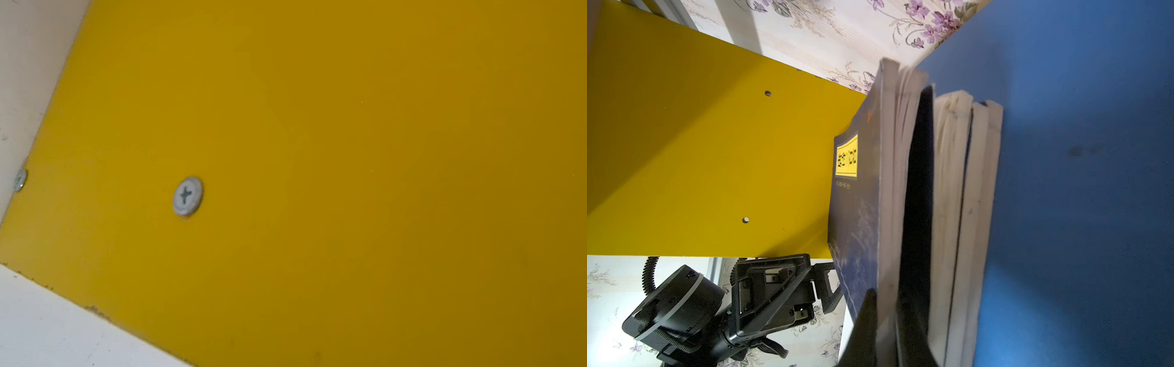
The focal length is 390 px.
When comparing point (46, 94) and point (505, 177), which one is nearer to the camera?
point (505, 177)

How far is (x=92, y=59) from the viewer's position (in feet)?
0.614

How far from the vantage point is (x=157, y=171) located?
12.4cm

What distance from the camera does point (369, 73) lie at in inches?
3.42

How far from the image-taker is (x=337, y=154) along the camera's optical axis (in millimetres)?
85

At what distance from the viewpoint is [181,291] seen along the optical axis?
0.330ft

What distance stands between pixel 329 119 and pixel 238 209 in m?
0.030

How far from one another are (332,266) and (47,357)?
20.5 centimetres

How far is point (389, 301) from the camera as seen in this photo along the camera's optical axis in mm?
69

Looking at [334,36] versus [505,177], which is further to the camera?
[334,36]

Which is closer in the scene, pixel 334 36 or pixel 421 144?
pixel 421 144

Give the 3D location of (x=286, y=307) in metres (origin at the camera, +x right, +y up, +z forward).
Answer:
(-0.002, -0.024, 0.081)

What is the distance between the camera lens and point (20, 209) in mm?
179

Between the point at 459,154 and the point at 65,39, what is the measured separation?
22.0 cm

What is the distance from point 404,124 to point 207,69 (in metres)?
0.073

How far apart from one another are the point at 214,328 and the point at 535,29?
0.279 feet

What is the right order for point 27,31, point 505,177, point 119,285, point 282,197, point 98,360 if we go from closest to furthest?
1. point 505,177
2. point 282,197
3. point 119,285
4. point 27,31
5. point 98,360

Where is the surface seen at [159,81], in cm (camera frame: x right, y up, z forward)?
(-4.9, 3.5, 14.2)

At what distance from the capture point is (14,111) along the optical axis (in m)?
0.193

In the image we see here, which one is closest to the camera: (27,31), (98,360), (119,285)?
(119,285)

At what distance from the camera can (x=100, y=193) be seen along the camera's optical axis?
141 millimetres

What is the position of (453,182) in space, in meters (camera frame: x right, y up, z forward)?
(0.028, 0.000, 0.069)
